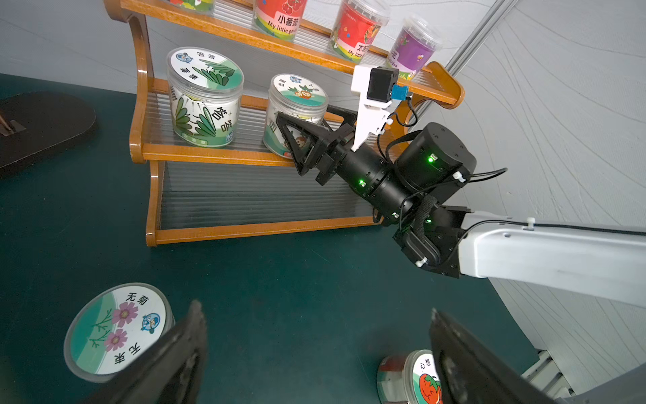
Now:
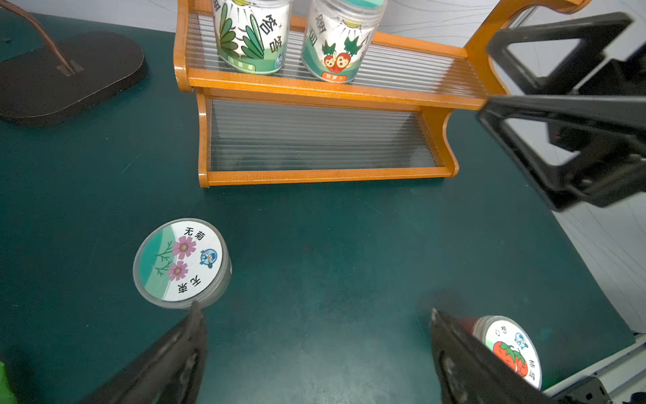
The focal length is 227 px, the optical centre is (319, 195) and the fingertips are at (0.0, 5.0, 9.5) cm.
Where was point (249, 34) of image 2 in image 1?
[202, 119]
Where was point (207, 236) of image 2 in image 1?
[151, 300]
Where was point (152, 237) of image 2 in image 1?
[90, 306]
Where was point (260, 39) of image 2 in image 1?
[212, 123]
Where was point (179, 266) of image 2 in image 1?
[117, 335]
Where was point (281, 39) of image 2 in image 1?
[232, 122]
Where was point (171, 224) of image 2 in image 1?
[112, 290]
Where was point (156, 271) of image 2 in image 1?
[91, 343]
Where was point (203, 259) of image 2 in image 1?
[145, 325]
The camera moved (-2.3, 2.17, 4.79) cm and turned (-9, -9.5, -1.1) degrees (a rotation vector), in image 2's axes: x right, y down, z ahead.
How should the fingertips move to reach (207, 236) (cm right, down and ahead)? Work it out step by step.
Match in image 1: (151, 300)
Lens distortion: small, but non-square pixels can throw off triangulation
Depth by eye ≈ 24.3 cm
Right of the camera ≈ -12.0 cm
Down from the camera ≈ 4.1 cm
From the fingertips = (right, down, depth) − fingertips = (-12.0, 4.1, 24.3) − (0.0, 5.0, 9.5) = (-12.0, -0.9, 14.8) cm
Between the fingers? no
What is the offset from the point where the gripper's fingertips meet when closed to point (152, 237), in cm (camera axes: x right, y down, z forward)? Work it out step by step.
Match in image 1: (90, 306)
Lens distortion: small, but non-square pixels can throw off triangulation
Depth by eye ≈ 23.0 cm
Right of the camera ≈ -16.9 cm
Down from the camera ≈ 4.0 cm
From the fingertips = (right, down, depth) − fingertips = (-16.9, 4.0, 23.0) − (0.0, 5.0, 9.5) = (-16.9, -1.0, 13.5) cm
Between the fingers? no
